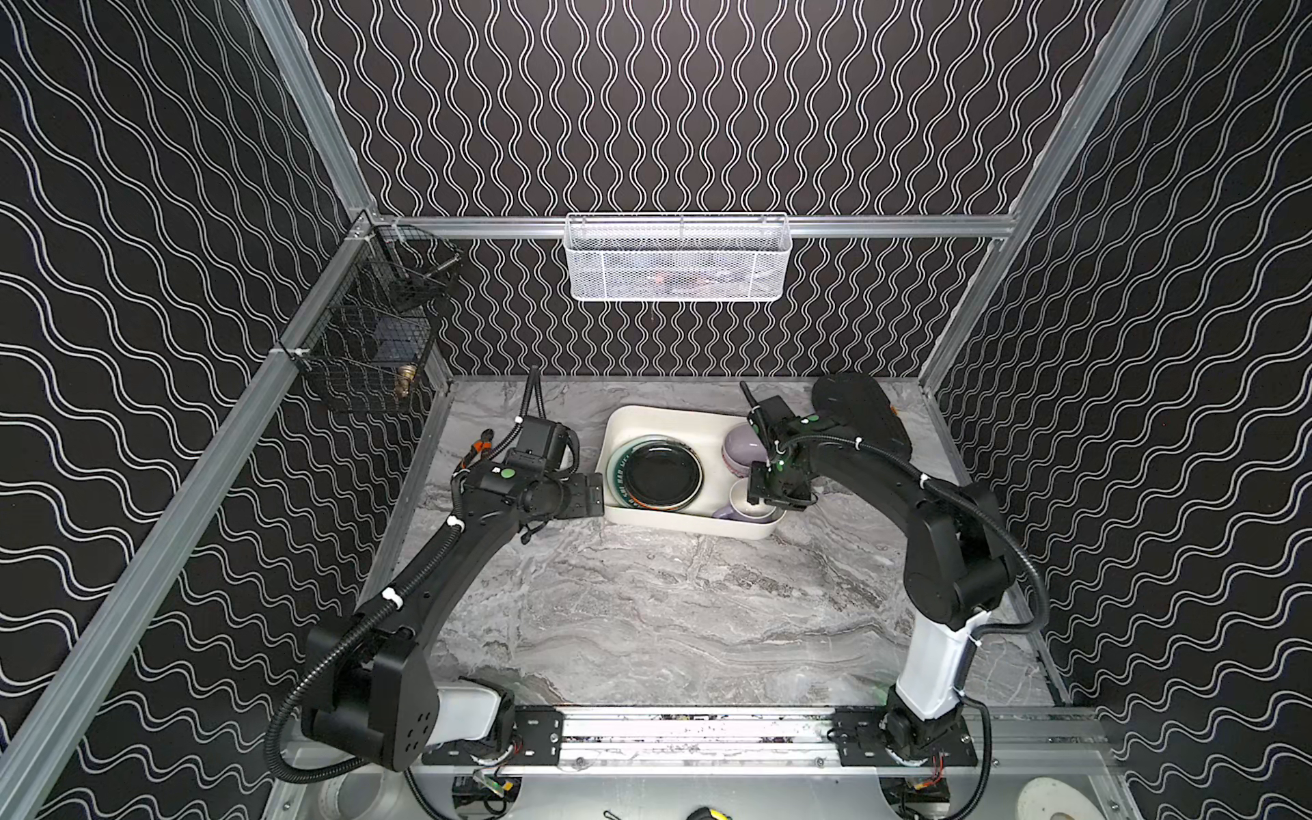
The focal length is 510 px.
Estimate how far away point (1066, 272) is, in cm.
84.1
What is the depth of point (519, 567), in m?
0.931
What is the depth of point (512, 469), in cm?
60.0
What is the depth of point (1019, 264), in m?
0.960
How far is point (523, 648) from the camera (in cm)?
84.5
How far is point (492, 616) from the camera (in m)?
0.877
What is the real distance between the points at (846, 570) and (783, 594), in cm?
12.9
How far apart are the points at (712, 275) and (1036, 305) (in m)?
0.580
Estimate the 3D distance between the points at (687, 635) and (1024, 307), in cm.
85.5
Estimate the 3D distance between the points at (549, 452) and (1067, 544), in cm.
83.4
